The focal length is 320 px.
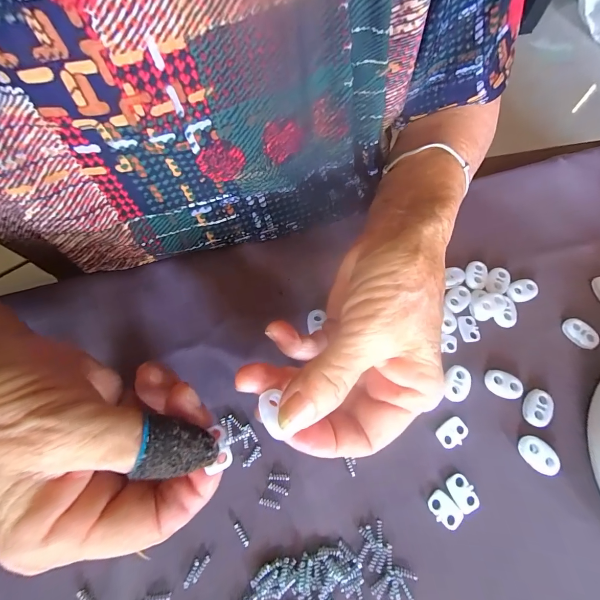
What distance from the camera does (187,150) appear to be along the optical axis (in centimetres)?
16.1

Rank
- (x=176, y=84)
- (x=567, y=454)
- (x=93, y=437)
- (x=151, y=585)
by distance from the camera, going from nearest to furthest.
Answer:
(x=93, y=437) < (x=176, y=84) < (x=151, y=585) < (x=567, y=454)

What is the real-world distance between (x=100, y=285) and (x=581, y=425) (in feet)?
1.06

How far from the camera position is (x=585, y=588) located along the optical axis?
0.16m

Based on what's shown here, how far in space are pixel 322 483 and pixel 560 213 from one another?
27.7cm

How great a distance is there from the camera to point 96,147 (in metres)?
0.15

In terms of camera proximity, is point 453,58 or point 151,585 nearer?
point 151,585

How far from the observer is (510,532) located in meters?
0.17

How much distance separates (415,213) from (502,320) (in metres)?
0.11

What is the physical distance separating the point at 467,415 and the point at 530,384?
0.161ft

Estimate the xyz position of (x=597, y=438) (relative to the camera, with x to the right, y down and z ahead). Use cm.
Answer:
(16.9, 7.9, 18.1)

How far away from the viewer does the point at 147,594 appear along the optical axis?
157 mm

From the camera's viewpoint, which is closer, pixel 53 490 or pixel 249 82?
pixel 53 490

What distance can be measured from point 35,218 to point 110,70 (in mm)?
97

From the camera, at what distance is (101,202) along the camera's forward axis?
181 millimetres

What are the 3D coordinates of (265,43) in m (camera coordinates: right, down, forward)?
(-0.015, -0.113, 0.140)

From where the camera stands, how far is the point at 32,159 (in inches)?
6.10

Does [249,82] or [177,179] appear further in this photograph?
[177,179]

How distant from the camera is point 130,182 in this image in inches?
6.82

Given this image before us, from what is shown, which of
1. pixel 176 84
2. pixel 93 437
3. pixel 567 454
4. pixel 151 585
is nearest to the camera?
pixel 93 437

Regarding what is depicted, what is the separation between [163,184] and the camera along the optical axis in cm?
17.9

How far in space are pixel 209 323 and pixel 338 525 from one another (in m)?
0.14

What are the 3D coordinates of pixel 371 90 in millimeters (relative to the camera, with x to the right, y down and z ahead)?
(42, -123, 188)
